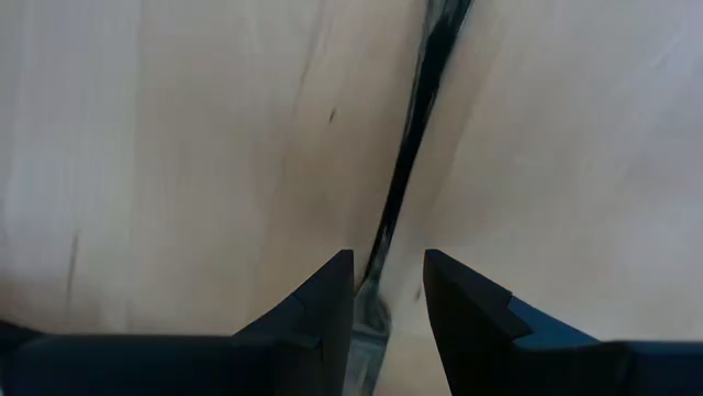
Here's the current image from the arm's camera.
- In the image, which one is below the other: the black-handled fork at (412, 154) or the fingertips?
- The fingertips appear below the black-handled fork at (412, 154) in the image.
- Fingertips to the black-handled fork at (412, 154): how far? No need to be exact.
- 3 cm away.
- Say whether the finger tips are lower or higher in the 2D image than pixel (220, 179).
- In the 2D image, the finger tips appear lower than pixel (220, 179).
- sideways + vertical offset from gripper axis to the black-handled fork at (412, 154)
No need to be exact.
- It's 1 cm right and 3 cm up in the gripper's frame.
